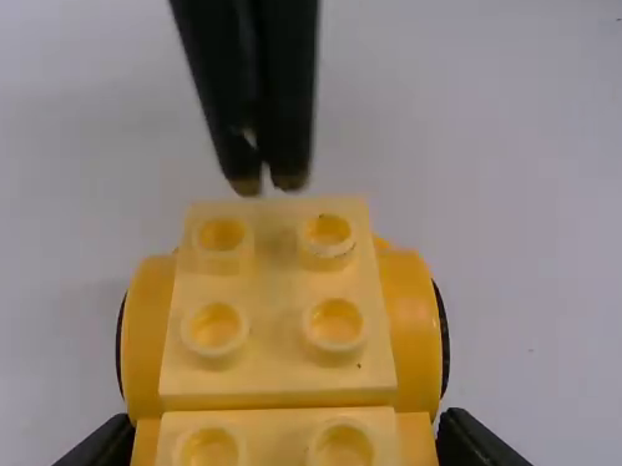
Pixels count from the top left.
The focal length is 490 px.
how should u move the fingers to reach the pale yellow block at (x=288, y=257) (side, height, depth)
Options: 0.0 in to the left, then 1.6 in up, then 0.2 in back | 0.0 in to the left, then 1.6 in down, then 0.2 in back
0.0 in to the left, then 1.6 in up, then 0.2 in back

